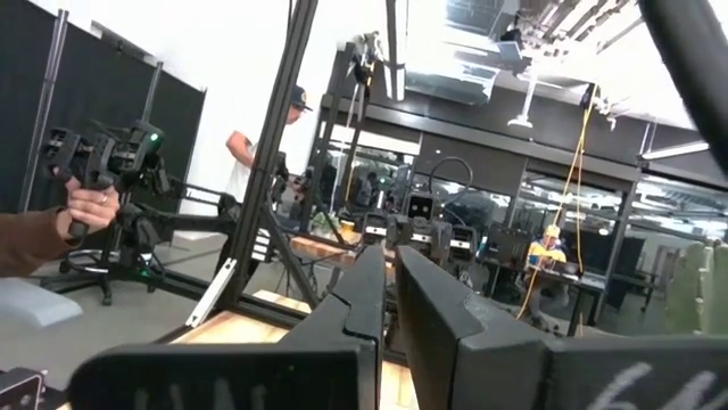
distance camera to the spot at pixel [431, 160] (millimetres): 4282
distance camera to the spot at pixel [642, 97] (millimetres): 3701
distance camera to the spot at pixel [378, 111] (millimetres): 4317
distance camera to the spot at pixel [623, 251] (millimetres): 4124
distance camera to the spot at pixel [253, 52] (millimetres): 3507
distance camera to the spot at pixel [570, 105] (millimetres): 4160
